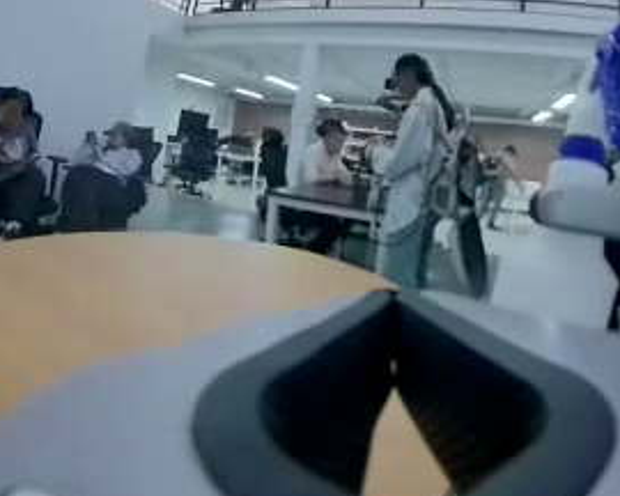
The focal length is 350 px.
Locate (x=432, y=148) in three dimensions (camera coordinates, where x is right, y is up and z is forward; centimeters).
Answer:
(56.0, 43.7, 146.9)

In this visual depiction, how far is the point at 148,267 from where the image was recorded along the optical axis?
2.210ft

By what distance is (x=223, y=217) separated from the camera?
13.458 feet

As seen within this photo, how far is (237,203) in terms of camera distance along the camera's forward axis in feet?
16.19

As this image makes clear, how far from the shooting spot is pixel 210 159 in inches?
187.14

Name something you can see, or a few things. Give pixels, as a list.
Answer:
- table (329, 200)
- tabletop (24, 306)

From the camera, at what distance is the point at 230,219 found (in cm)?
406.0

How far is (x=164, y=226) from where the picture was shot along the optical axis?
3477 mm

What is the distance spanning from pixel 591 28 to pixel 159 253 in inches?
152.09

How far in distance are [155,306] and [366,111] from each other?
5662 millimetres

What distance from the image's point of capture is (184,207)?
421.3 centimetres

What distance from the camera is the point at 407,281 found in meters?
1.70

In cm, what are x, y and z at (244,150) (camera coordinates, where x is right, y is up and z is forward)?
(-116.8, 163.4, 588.1)
